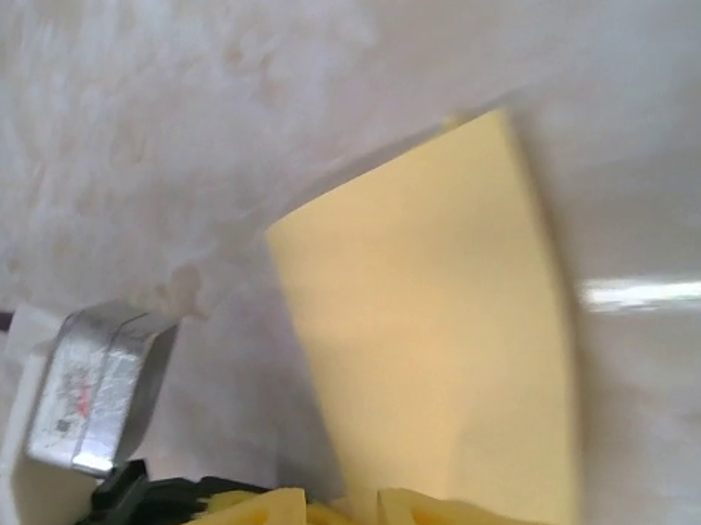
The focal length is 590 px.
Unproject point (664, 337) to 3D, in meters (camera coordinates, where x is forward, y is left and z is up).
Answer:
(0.135, -0.073, -0.017)

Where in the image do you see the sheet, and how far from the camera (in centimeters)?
(441, 319), 17.5 centimeters

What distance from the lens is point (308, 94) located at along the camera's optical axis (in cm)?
21.3

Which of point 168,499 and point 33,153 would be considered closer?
point 168,499

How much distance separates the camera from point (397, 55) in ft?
0.612

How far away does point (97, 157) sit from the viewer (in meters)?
0.323

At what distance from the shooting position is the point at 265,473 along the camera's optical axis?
9.04 inches

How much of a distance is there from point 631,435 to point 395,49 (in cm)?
13.0

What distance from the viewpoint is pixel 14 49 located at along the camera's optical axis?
40.5cm

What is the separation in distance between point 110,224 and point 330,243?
16.4 cm

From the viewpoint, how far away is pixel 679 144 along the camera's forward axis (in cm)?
13.4

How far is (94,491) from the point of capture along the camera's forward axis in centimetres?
18.3

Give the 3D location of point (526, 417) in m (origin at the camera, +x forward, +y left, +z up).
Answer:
(0.157, -0.048, -0.042)

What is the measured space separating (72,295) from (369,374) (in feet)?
0.772

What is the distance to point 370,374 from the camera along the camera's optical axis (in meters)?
0.192

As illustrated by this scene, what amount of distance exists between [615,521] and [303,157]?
150 mm

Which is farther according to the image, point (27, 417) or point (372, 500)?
point (372, 500)

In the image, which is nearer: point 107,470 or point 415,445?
point 107,470
